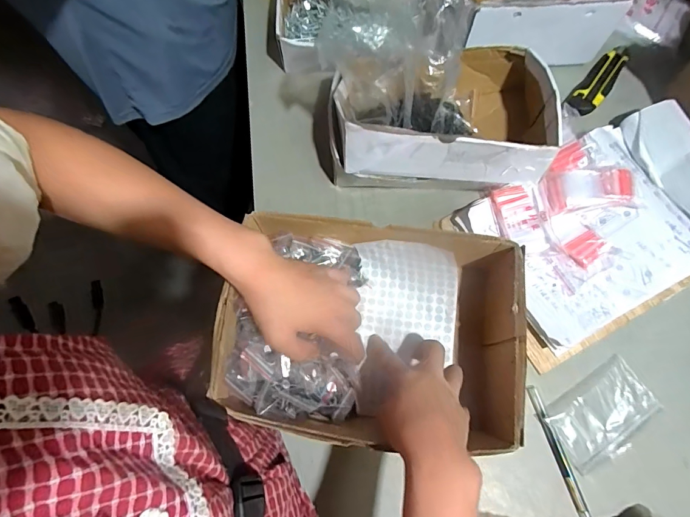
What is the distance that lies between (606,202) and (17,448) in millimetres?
583

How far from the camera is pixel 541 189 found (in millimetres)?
512

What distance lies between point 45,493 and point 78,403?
0.132ft

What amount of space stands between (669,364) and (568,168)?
0.881ft

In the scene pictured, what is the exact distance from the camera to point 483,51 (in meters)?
0.473

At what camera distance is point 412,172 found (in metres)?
0.460

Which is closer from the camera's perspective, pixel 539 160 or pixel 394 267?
pixel 539 160

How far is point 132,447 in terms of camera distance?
8.70 inches

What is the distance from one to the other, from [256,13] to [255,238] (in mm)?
475

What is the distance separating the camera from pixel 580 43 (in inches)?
21.71

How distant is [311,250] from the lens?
0.465 metres

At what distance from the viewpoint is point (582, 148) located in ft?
1.657

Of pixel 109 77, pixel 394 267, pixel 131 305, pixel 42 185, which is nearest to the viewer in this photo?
pixel 42 185

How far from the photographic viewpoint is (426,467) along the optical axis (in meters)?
0.291

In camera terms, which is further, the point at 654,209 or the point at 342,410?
the point at 654,209

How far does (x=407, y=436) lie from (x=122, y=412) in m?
0.210

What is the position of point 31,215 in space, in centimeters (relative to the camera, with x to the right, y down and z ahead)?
(-21.7, -3.0, 27.0)

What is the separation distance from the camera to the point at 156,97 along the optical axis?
62.9 centimetres

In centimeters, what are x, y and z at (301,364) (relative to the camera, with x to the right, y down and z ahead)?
(-4.5, 10.9, 40.3)

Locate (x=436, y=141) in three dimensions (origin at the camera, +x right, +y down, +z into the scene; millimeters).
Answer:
(97, -124, 413)

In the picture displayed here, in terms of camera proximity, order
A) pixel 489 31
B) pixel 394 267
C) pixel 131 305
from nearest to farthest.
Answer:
pixel 394 267 → pixel 489 31 → pixel 131 305

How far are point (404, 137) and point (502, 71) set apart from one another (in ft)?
0.596
